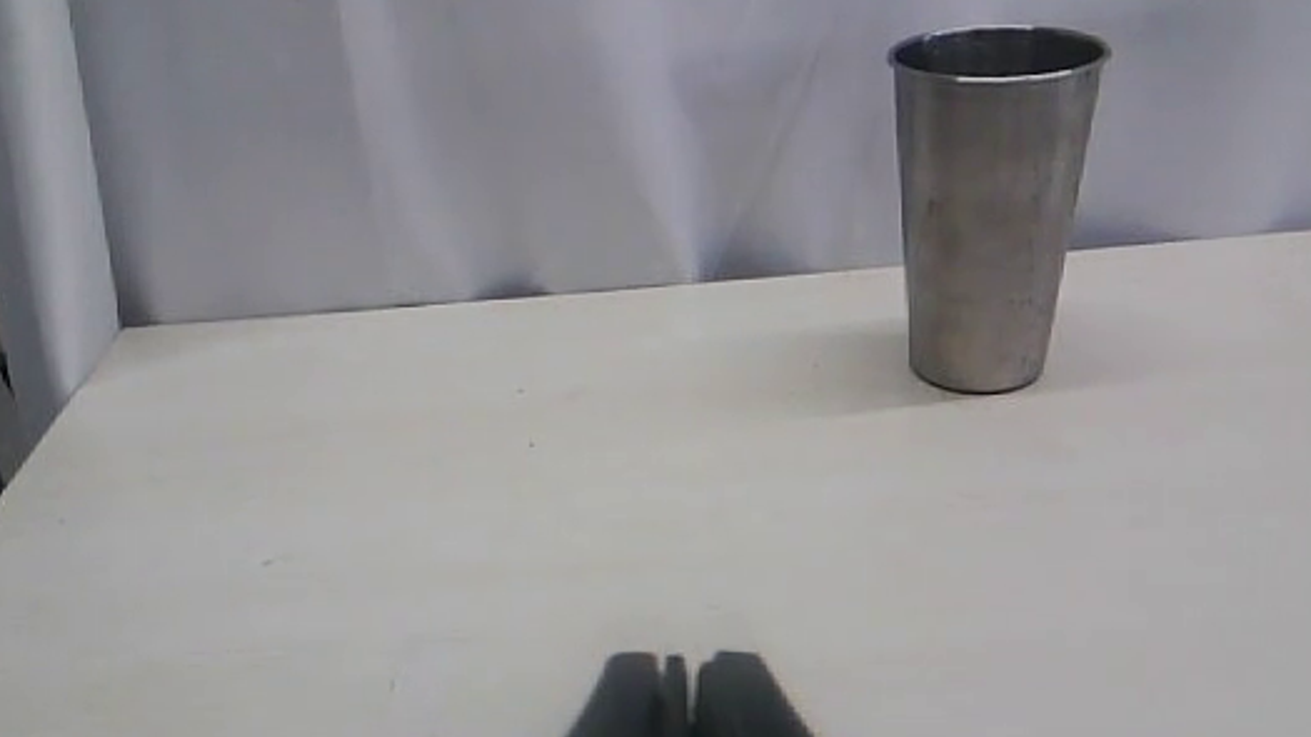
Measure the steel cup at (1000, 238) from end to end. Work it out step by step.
Physical size ≈ 16.2 cm
Endpoints: (1000, 28), (1000, 393)
Size in the image = 393 - 28 = 365 px
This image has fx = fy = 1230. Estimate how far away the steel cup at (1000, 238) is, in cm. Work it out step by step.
Depth = focal length × physical size / size in the image = 1230 × 16.2 / 365 = 54.6 cm
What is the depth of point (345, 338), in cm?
64.2
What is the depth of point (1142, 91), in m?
0.659
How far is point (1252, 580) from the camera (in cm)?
42.6
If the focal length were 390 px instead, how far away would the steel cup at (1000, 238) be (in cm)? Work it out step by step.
Depth = focal length × physical size / size in the image = 390 × 16.2 / 365 = 17.3 cm
